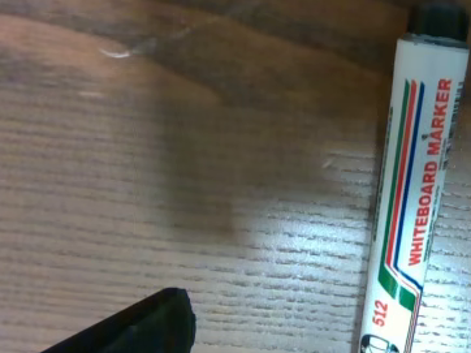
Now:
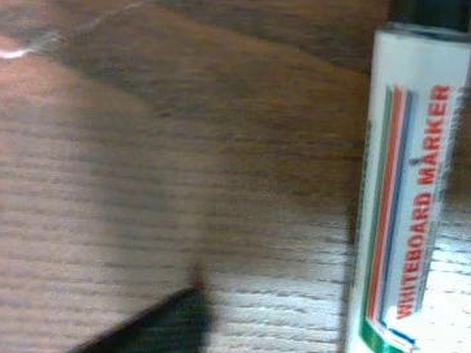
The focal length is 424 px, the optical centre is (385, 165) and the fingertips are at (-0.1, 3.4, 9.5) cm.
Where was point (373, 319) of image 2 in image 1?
[389, 264]
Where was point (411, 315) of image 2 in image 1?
[420, 263]
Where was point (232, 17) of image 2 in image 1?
[287, 30]
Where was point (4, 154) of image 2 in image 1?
[105, 132]
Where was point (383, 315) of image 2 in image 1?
[397, 261]
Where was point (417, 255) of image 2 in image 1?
[425, 212]
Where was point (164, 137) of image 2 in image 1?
[228, 121]
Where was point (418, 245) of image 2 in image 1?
[426, 204]
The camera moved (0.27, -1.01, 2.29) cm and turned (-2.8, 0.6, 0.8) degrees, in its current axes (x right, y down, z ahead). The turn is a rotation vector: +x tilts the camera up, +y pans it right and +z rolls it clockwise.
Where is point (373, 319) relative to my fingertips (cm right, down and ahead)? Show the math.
Same point in image 1: (389, 264)
Lens distortion: small
With the camera's turn undone = (389, 264) rotated by (2.8, -0.6, -0.8) degrees = (386, 242)
Shift in y = 242 - 319 = -77 px
Pixels from centre = 242 - 165 = 77 px
Depth = (focal length * move down - pixels from centre * move ahead) / shift = (424 * (-1.01) - 77 * 2.29) / (-77) = (-428.24 - 176.33) / (-77) = -604.57 / (-77) = 7.9 cm
Right of the camera = (x - centre x) * depth / focal length = (373 - 385) * 7.9 / 424 = -0.2 cm
Down from the camera = (y - centre y) * depth / focal length = (319 - 165) * 7.9 / 424 = 2.9 cm
From the fingertips = (right, down, depth) - fingertips = (-0.2, 2.9, 7.9) - (-0.1, 3.4, 9.5) = (-0.1, -0.5, -1.6) cm
Would the fingertips close on that exact spot? maybe
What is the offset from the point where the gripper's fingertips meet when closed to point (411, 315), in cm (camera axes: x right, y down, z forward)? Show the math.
Same point in image 1: (420, 263)
Lens distortion: small
With the camera's turn undone = (420, 263) rotated by (2.8, -0.6, -0.8) degrees = (416, 241)
Shift in y = 241 - 315 = -74 px
Pixels from centre = 241 - 165 = 76 px
Depth = (focal length * move down - pixels from centre * move ahead) / shift = (424 * (-1.01) - 76 * 2.29) / (-74) = (-428.24 - 174.04) / (-74) = -602.28 / (-74) = 8.1 cm
Right of the camera = (x - centre x) * depth / focal length = (411 - 385) * 8.1 / 424 = 0.5 cm
Down from the camera = (y - centre y) * depth / focal length = (315 - 165) * 8.1 / 424 = 2.9 cm
From the fingertips = (right, down, depth) - fingertips = (0.5, 2.9, 8.1) - (-0.1, 3.4, 9.5) = (0.6, -0.5, -1.4) cm
Would the fingertips close on that exact spot? maybe
